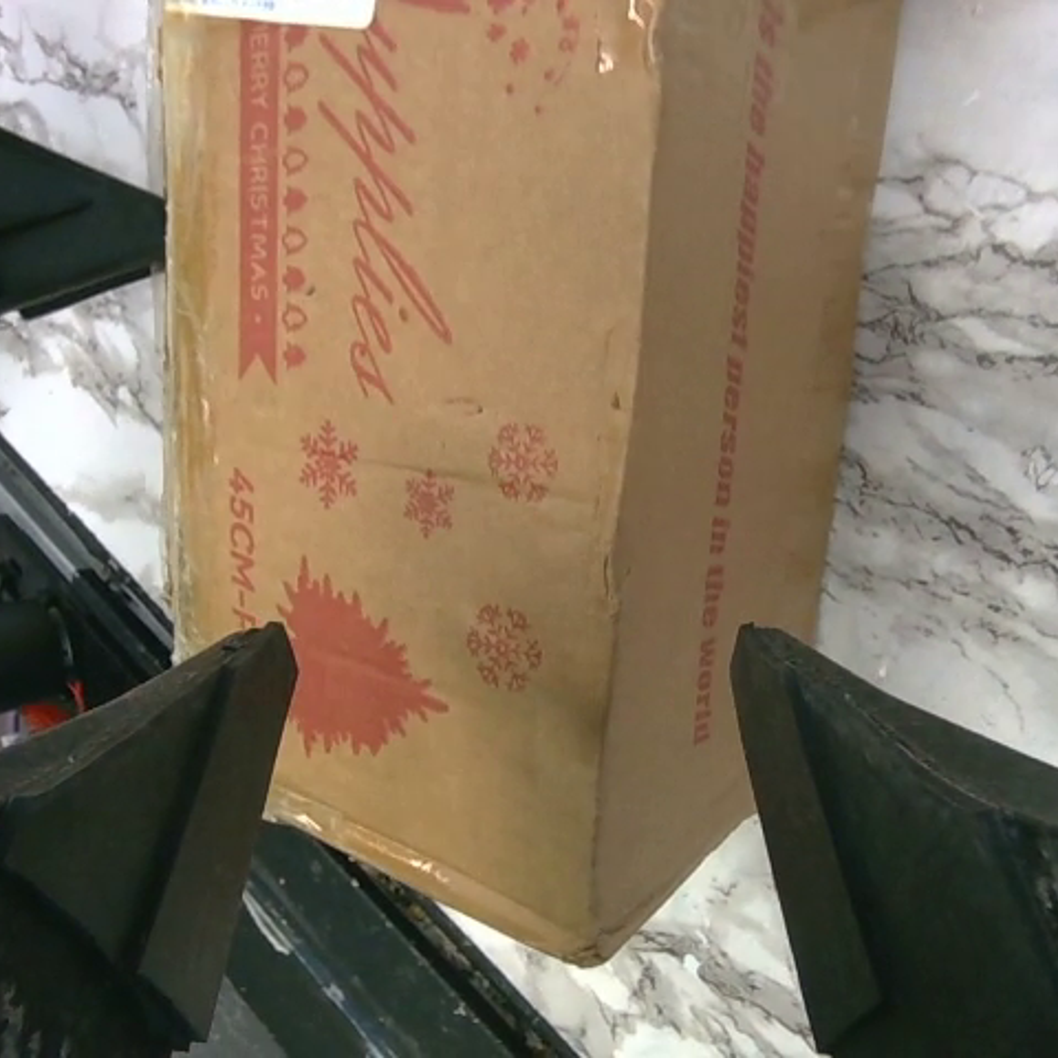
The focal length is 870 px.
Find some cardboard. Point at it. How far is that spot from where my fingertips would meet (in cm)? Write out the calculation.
Where the fingertips would meet: at (506, 648), depth ≈ 14.9 cm
Cardboard: at (516, 258), depth ≈ 15.9 cm
Ahead = object depth − fingertip depth = 15.9 − 14.9 = 1.0 cm
Right of the fingertips ≈ 0.1 cm
Down from the fingertips ≈ -7.0 cm
Straight-line distance = √(ahead² + right² + down²) = √(1.0² + 0.1² + (-7.0)²) = 7.1 cm
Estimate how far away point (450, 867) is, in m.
0.190
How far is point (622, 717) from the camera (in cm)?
16.6
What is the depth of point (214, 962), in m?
0.118
